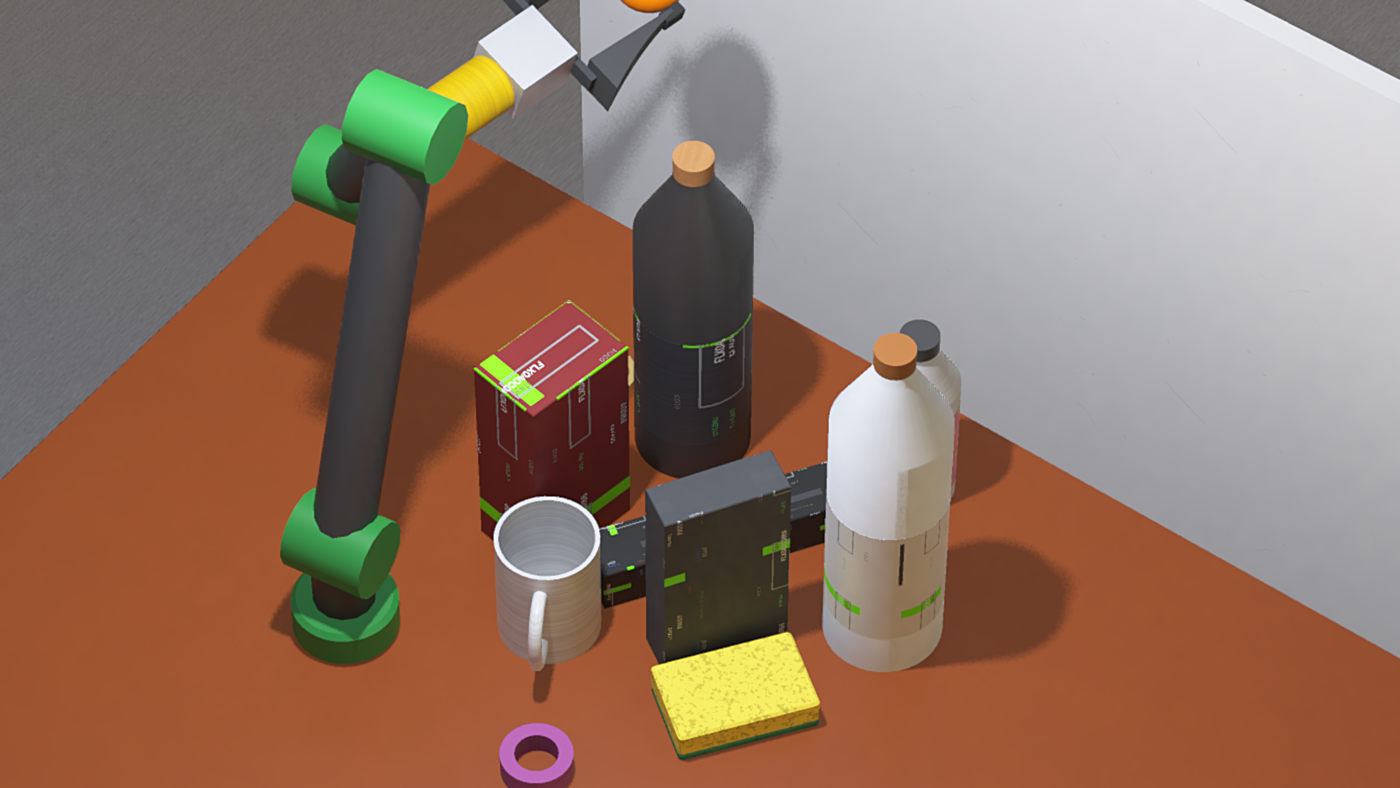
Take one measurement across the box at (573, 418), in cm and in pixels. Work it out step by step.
Actual span ≈ 11.3 cm
Edges: (476, 422), (628, 416)
Apparent span = sqrt((628 - 476)^2 + (422 - 416)^2) = 152 px
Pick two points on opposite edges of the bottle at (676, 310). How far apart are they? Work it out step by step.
Actual span ≈ 8.6 cm
Edges: (633, 310), (752, 310)
Apparent span = 752 - 633 = 119 px
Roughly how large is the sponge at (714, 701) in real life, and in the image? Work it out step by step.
Actual span ≈ 11.1 cm
Edges: (661, 715), (808, 677)
Apparent span = sqrt((808 - 661)^2 + (715 - 677)^2) = 152 px
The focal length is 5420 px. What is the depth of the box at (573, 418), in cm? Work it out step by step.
Distance = focal length * actual span / apparent span = 5420 * 11.3 / 152 = 402.9 cm
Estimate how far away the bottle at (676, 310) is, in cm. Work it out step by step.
Distance = focal length * actual span / apparent span = 5420 * 8.6 / 119 = 391.7 cm
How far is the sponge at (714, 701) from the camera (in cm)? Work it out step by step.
Distance = focal length * actual span / apparent span = 5420 * 11.1 / 152 = 395.8 cm
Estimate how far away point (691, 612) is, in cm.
389.1
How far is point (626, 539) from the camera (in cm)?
396.8
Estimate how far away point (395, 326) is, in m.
3.773
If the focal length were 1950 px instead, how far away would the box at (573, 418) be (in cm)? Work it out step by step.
Distance = focal length * actual span / apparent span = 1950 * 11.3 / 152 = 145.0 cm
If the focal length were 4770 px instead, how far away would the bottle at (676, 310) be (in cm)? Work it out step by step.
Distance = focal length * actual span / apparent span = 4770 * 8.6 / 119 = 344.7 cm
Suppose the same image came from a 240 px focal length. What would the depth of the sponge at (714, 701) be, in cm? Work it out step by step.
Distance = focal length * actual span / apparent span = 240 * 11.1 / 152 = 17.5 cm
